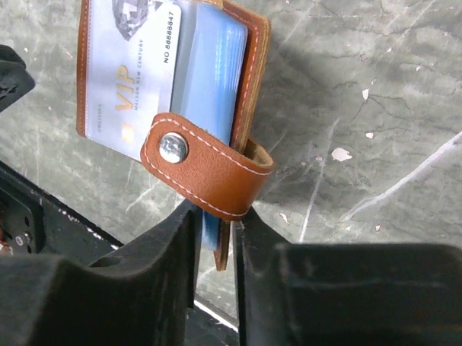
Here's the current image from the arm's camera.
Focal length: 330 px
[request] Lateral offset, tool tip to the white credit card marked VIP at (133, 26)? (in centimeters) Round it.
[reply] 4 cm to the left, approximately.
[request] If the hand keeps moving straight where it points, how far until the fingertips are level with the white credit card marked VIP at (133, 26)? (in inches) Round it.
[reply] Estimated 3 in.
